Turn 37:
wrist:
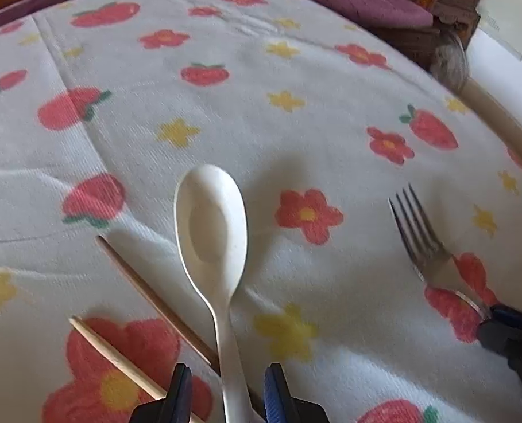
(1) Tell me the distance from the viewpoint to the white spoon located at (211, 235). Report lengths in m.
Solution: 0.158 metres
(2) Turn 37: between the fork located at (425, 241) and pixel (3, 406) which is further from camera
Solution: the fork located at (425, 241)
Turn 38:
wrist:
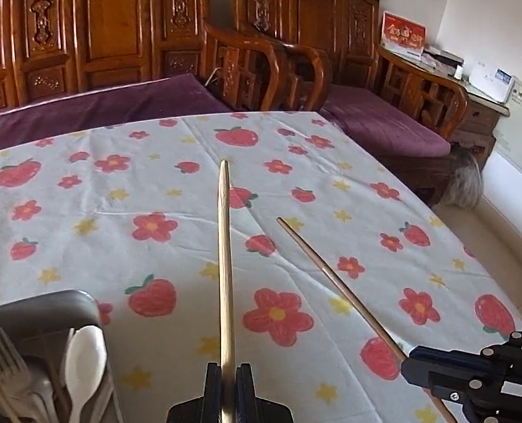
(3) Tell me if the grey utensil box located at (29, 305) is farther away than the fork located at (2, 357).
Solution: yes
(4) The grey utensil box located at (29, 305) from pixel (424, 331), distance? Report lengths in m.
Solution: 0.406 metres
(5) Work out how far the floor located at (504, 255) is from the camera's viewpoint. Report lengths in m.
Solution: 1.496 metres
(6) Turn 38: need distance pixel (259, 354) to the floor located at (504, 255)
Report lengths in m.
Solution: 1.733 metres
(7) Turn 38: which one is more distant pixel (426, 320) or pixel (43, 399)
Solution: pixel (426, 320)
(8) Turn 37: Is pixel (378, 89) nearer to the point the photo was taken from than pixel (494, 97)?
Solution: yes
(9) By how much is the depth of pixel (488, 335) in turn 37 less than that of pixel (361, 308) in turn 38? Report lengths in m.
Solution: 0.209 metres
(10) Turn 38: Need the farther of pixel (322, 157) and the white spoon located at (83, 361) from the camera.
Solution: pixel (322, 157)
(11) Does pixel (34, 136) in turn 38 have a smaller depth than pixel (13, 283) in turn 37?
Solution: no
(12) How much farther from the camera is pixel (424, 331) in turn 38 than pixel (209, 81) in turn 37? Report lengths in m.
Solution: 0.108 metres
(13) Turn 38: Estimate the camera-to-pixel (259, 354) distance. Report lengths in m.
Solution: 0.301 metres
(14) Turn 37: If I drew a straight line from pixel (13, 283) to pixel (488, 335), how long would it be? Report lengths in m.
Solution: 0.240 metres
